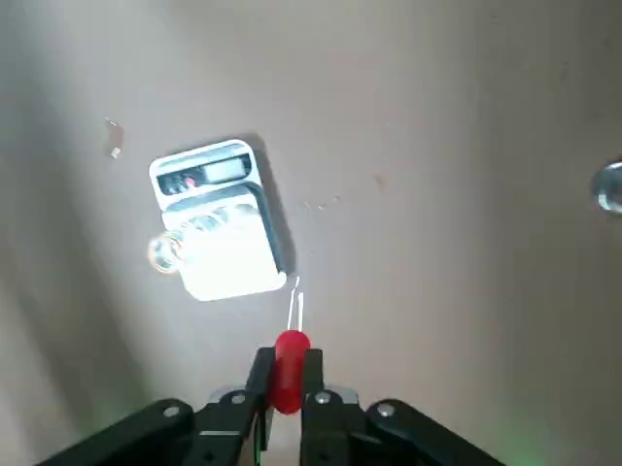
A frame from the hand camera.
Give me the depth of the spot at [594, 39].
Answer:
About 40.2 centimetres.
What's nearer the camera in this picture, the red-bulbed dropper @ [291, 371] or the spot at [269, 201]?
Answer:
The red-bulbed dropper @ [291, 371].
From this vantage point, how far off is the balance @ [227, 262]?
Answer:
About 50.9 centimetres.
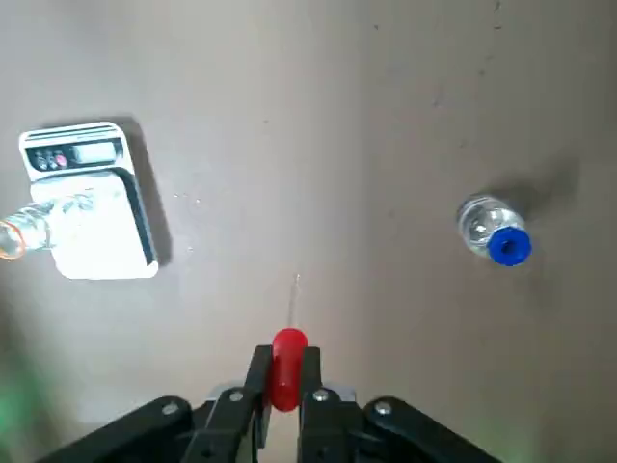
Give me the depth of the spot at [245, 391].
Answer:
About 11.2 centimetres.
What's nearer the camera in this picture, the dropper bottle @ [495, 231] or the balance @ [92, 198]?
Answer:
The dropper bottle.
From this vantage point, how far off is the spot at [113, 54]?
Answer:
About 43.5 centimetres.
